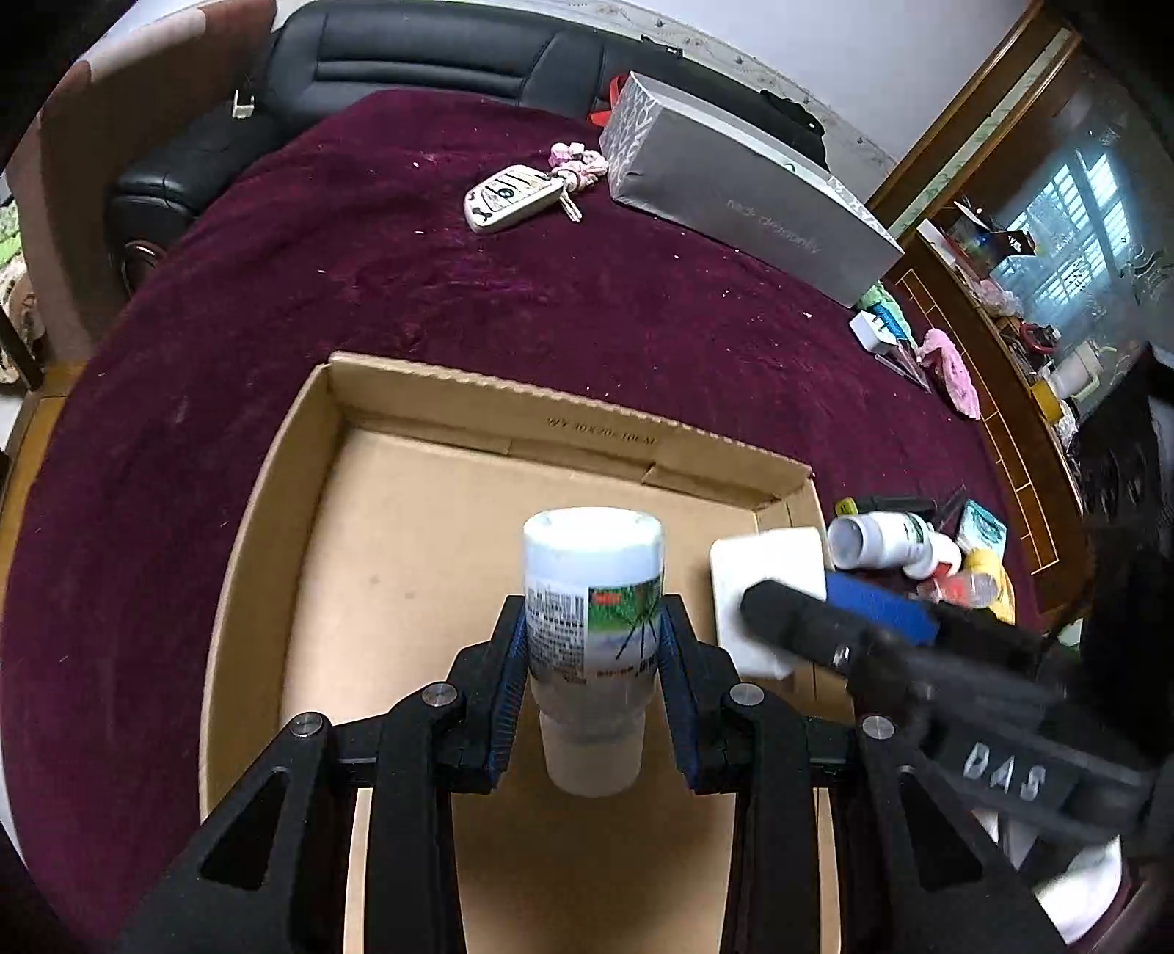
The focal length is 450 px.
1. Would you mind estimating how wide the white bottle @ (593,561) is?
2.9 cm.
